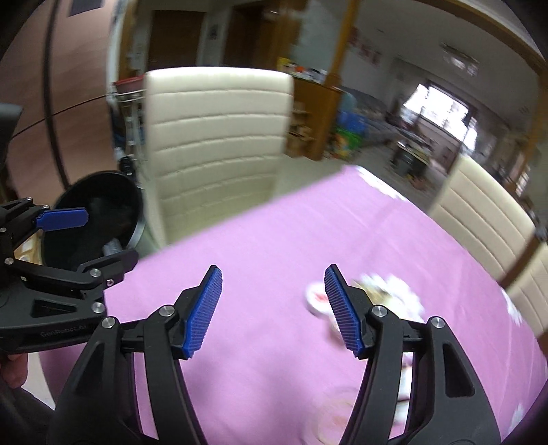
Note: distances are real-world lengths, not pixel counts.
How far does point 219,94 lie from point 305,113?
6.315ft

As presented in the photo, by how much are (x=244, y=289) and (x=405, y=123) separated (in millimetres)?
5926

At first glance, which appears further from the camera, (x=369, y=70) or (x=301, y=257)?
(x=369, y=70)

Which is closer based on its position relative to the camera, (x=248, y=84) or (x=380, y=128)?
(x=248, y=84)

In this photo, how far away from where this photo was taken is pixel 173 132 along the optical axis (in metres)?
0.399

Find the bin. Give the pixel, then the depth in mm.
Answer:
[99, 205], 312 mm

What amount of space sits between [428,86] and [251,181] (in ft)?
18.934

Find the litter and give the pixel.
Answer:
(387, 291)

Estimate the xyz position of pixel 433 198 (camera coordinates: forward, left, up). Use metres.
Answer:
(2.450, -2.365, 0.305)

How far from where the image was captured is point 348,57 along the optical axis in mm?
2686

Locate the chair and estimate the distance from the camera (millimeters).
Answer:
(219, 136), 483 millimeters

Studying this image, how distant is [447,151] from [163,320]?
611.5 cm

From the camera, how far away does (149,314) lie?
0.179m

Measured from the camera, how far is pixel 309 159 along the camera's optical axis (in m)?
2.291

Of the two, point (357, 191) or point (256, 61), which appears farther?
point (256, 61)

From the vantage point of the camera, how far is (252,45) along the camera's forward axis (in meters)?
2.585

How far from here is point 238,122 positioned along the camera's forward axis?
1.606ft

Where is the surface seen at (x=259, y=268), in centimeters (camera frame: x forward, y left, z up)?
(25.6, 1.8, -6.1)

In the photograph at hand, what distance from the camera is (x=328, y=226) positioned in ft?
1.114

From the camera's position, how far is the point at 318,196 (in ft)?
1.303
